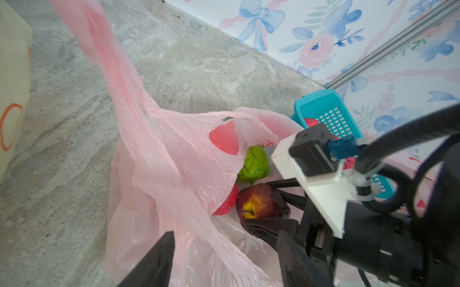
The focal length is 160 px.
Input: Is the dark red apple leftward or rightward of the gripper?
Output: Right
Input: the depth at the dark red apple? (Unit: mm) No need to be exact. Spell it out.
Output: Two hundred seventeen millimetres
